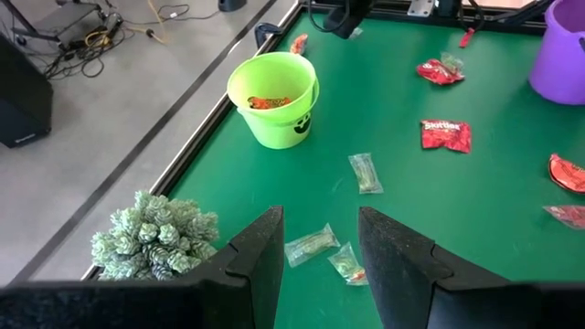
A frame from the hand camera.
Relative to where the red candy wrapper located at column 448, row 133 is in the frame, is the spiky plant located at column 155, row 246 up or down?
A) up
B) down
B) down
which direction does the red candy wrapper located at column 448, row 133 need to be dragged to reach the red candy packet located at column 568, row 175, right or left?
A) right
B) left
A) right
To end up at the red candy wrapper located at column 448, row 133, should the spiky plant located at column 155, row 246 be nudged left or right?
A) right
B) left
A) right
